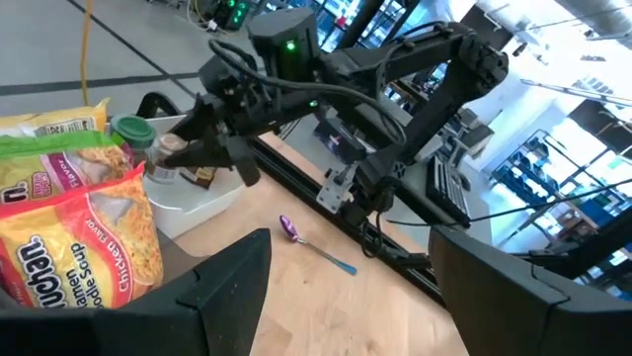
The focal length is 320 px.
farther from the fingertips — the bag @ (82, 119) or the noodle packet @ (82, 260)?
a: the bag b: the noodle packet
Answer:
a
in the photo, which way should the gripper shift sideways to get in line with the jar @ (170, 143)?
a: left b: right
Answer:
a
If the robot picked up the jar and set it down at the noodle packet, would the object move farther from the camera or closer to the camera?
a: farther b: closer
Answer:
b
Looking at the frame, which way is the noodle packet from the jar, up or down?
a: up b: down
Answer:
b
